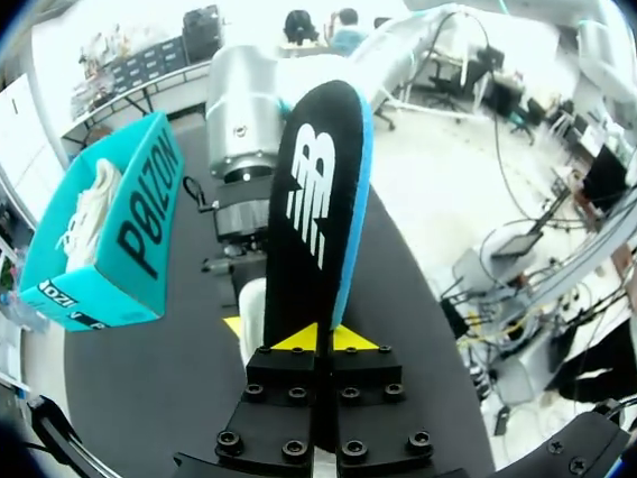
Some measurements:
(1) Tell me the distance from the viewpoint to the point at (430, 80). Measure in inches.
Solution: That's 90 in.
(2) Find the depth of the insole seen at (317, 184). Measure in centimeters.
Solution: I'd say 12 cm.
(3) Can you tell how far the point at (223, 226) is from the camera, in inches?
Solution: It's 7 in away.
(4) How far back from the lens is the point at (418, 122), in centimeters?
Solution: I'd estimate 219 cm.
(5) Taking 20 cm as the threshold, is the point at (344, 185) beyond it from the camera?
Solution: no
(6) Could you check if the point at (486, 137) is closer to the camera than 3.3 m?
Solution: yes
